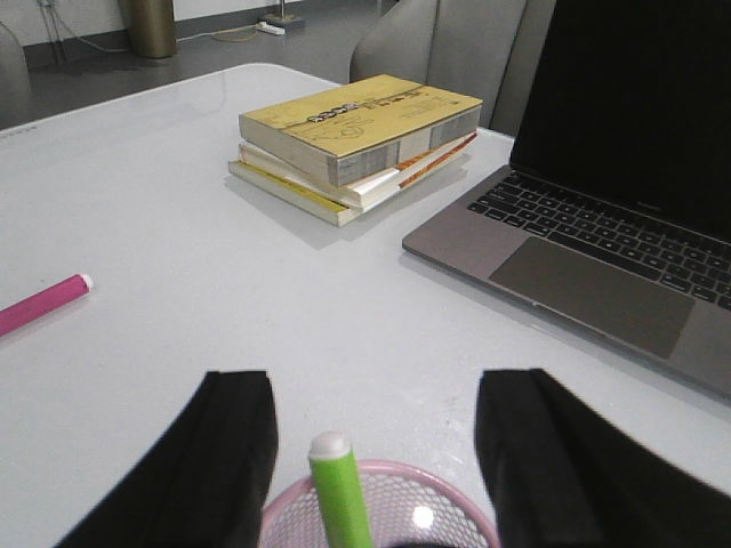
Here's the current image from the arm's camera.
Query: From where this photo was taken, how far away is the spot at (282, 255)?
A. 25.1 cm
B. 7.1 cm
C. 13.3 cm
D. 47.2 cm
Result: D. 47.2 cm
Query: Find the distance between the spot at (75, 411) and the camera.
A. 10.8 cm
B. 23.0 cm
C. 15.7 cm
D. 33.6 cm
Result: D. 33.6 cm
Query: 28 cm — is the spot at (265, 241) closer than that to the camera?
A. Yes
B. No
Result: B. No
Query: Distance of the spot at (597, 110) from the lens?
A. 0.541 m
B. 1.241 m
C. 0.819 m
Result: A. 0.541 m
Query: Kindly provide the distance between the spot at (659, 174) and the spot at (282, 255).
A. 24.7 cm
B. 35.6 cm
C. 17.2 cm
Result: B. 35.6 cm
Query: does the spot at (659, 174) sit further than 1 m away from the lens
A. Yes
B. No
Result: B. No
